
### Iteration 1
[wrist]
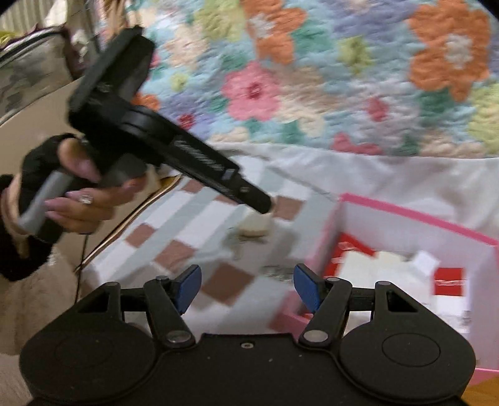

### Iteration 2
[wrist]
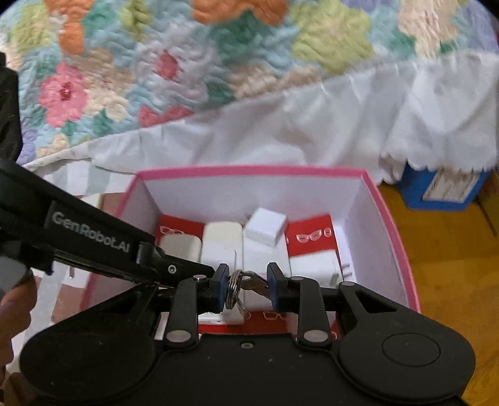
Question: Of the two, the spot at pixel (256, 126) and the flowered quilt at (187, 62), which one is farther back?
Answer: the spot at pixel (256, 126)

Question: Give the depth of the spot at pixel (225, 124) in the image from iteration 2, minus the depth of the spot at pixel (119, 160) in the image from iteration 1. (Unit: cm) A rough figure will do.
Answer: 18cm

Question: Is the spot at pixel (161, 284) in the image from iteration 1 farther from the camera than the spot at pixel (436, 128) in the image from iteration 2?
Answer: no

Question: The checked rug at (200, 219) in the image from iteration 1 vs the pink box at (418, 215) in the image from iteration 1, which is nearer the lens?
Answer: the pink box

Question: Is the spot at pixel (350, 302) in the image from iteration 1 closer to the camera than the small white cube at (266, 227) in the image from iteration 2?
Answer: yes

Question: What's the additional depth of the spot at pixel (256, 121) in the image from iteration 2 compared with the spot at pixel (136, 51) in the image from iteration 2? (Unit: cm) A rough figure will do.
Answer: 10cm

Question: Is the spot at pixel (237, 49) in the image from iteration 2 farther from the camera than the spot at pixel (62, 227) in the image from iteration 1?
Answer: yes

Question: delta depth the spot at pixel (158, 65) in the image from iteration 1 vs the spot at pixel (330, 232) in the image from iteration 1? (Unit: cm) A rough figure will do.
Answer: 21cm

